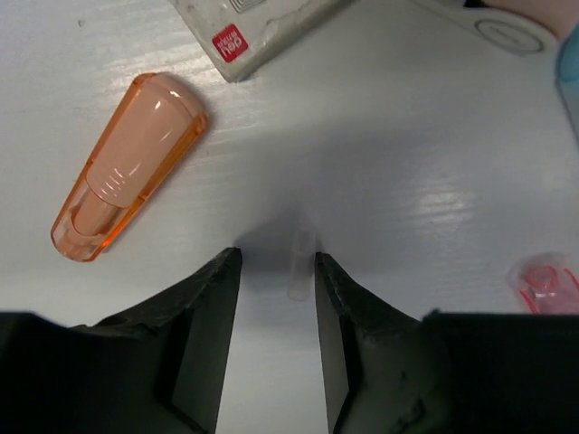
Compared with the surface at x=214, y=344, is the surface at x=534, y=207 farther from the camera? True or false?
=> True.
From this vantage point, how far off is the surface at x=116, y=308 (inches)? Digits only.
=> 6.5
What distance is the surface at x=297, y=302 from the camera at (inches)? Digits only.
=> 6.3
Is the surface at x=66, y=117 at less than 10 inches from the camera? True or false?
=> True.
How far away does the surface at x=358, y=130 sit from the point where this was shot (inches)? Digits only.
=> 5.1
